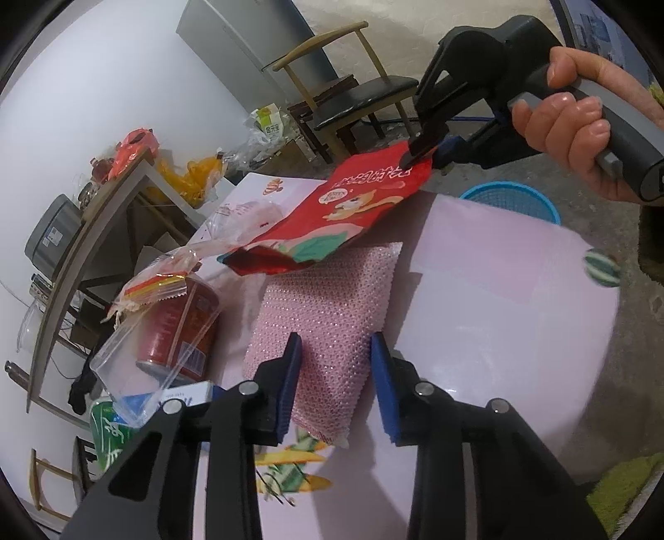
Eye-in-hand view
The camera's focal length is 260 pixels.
Question: Checking: how far is the pink textured sponge cloth at (x=327, y=324) from the pink table at (x=498, y=290)? Report lengths in centimeters.
Answer: 9.3

Question: The pink table at (x=498, y=290) — depth? Report lengths in centimeters.
Answer: 11.5

Question: What's the camera depth reading for pixel (x=196, y=179)? Report lengths in centimeters.
Answer: 136.8

Question: For the yellow-red wrapper at (x=153, y=286) and pixel (x=441, y=148), whose distance to the camera is larger?
Answer: pixel (x=441, y=148)

